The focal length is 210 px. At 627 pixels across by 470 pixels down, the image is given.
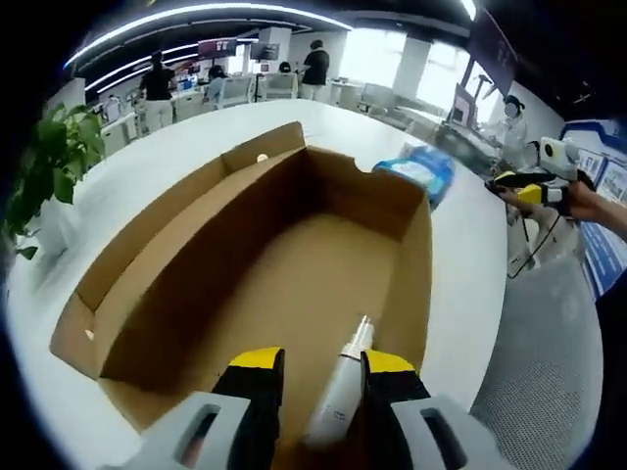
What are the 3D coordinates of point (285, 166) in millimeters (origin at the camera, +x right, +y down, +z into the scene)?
(-39, -91, 199)

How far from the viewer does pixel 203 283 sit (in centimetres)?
14.0

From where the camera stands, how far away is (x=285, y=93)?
227.7cm

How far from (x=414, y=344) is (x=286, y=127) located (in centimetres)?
25.9

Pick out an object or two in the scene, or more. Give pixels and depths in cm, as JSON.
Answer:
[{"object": "white bottle", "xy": [340, 390], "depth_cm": 12.3}, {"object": "open box", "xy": [177, 265], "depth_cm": 10.9}]

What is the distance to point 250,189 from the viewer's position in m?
0.160

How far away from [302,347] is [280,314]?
1.42 inches

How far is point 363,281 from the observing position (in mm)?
217

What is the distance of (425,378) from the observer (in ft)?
0.517

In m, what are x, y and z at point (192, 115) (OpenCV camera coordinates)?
(-1.637, -1.758, 1.758)

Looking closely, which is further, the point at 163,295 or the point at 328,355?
the point at 328,355

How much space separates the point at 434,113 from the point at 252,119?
406.2 cm

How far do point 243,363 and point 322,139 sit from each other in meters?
0.532

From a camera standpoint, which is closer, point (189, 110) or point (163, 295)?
point (163, 295)

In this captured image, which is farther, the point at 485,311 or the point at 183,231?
the point at 485,311

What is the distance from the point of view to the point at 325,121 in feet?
1.995

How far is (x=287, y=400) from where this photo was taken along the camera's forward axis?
0.436ft

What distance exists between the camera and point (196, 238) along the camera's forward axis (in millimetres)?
120
